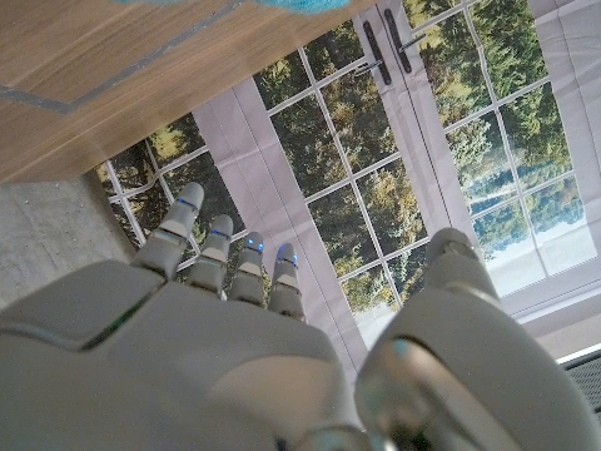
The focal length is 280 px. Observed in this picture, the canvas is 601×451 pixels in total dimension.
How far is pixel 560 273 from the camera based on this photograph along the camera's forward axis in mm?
696

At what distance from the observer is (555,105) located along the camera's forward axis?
638mm

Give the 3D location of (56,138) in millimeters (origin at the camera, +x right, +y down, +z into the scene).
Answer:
(-382, -125, 418)

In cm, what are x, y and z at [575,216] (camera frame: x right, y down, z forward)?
(62.7, -1.8, 67.6)

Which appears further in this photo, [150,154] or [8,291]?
[150,154]

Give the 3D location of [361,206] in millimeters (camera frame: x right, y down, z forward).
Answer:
(140, -40, 659)

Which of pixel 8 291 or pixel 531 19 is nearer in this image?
pixel 8 291

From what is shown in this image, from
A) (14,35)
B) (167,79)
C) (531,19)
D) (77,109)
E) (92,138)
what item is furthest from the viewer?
(531,19)

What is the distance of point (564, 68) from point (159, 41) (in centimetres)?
78.6

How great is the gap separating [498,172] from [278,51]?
54.0 centimetres

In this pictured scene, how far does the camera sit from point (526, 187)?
0.664m

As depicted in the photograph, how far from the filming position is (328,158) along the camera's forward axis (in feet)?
2.097

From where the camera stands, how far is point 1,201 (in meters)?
0.449

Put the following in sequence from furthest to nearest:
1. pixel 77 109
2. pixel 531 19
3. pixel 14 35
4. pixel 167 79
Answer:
pixel 531 19 > pixel 167 79 > pixel 77 109 > pixel 14 35

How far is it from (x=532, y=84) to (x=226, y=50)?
0.638 m

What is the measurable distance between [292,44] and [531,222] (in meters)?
0.649

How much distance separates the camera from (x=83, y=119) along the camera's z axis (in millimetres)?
407

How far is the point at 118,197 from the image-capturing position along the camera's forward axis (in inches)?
24.81

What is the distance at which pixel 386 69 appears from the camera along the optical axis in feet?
2.003

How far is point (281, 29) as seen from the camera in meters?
0.481

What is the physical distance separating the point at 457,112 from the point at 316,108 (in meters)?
0.305

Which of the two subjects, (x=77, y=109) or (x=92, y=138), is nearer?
(x=77, y=109)

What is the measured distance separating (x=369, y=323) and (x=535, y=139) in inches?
20.92
